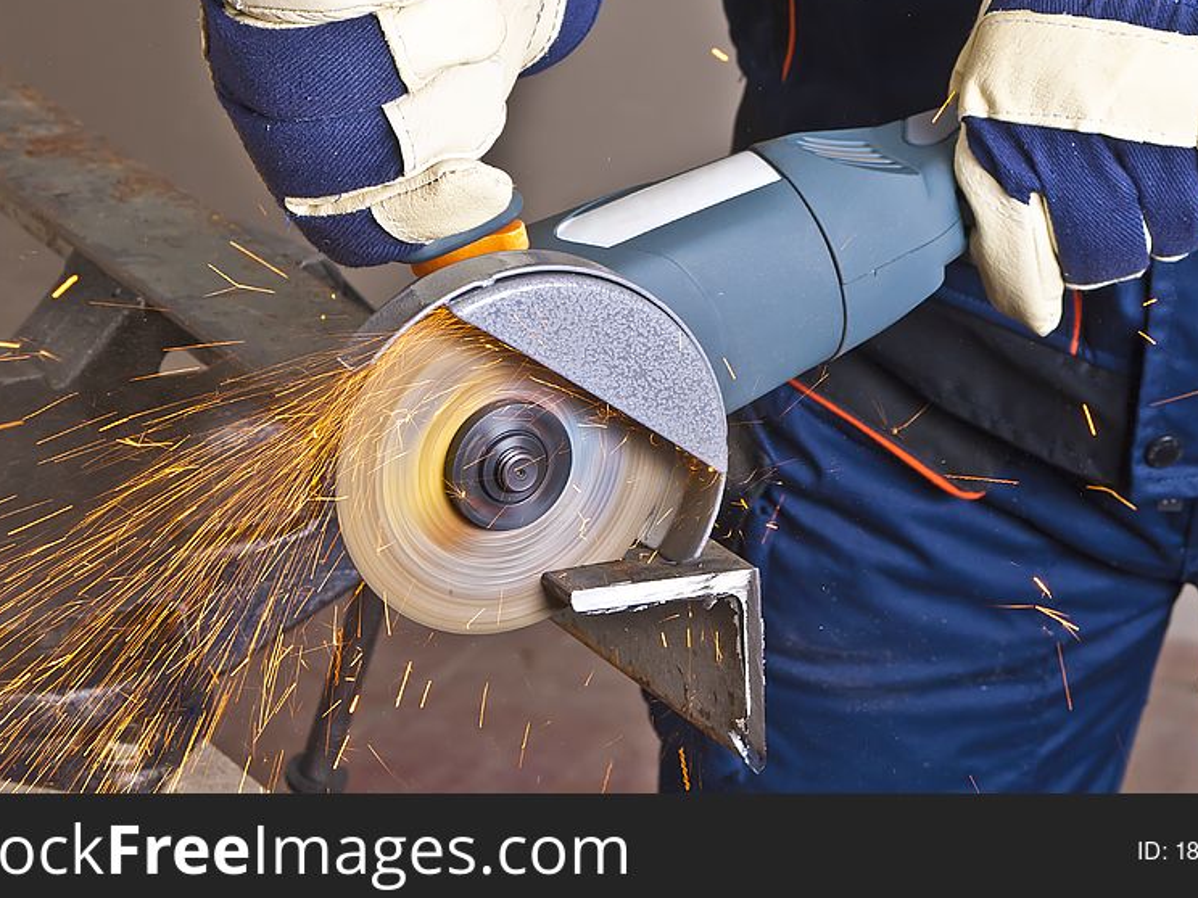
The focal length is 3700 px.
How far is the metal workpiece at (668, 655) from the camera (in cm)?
125.8
